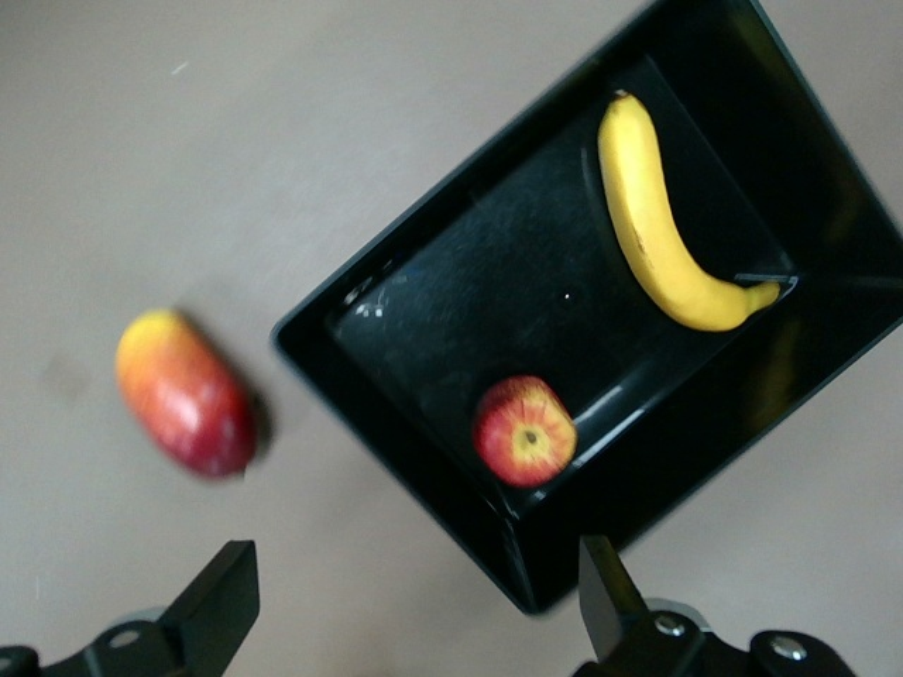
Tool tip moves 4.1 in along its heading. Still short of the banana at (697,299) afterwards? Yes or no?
yes
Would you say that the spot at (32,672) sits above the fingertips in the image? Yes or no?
No.
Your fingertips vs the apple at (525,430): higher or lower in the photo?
In the photo, the fingertips appear lower than the apple at (525,430).
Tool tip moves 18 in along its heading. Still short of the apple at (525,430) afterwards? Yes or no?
no
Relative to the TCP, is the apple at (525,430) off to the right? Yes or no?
yes
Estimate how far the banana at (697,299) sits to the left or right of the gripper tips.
18.0 cm right, roughly.
